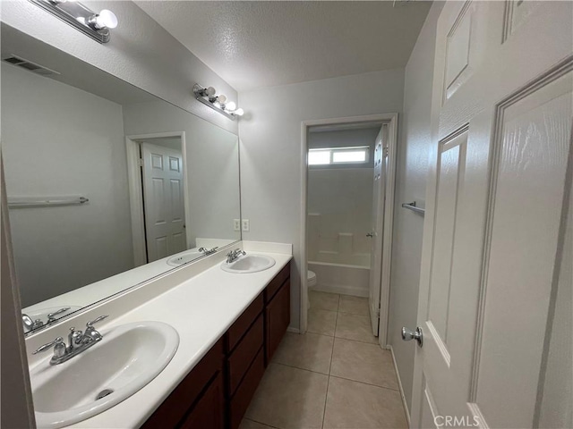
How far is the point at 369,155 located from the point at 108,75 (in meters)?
3.18

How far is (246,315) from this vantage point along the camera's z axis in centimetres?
125

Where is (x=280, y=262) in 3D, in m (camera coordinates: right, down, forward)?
(-0.05, 0.41, 1.91)

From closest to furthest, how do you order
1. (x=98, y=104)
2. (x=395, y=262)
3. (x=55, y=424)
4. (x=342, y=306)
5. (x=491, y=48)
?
(x=491, y=48), (x=55, y=424), (x=98, y=104), (x=395, y=262), (x=342, y=306)

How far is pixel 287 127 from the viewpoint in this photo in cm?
202

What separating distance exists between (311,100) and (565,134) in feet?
6.26

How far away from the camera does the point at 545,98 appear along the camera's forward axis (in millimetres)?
310

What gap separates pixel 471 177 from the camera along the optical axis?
0.49 m

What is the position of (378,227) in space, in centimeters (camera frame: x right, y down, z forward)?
(86, 12, 207)

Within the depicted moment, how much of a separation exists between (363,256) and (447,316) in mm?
3036

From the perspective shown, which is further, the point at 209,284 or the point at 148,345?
the point at 209,284

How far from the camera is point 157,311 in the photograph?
44.2 inches

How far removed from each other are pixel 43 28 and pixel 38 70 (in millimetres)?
157

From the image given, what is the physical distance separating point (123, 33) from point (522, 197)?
1.66 meters

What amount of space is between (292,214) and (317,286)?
4.96 feet

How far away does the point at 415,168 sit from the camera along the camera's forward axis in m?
1.38

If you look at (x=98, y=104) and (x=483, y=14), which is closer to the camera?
(x=483, y=14)

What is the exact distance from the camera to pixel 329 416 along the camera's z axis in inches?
54.9

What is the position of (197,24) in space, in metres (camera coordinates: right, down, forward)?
(-0.53, -1.12, 1.30)

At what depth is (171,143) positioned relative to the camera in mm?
1454

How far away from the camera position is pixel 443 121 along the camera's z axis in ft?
2.18

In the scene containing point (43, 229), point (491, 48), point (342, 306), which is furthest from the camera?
point (342, 306)

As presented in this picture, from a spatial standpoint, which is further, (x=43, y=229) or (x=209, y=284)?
(x=209, y=284)
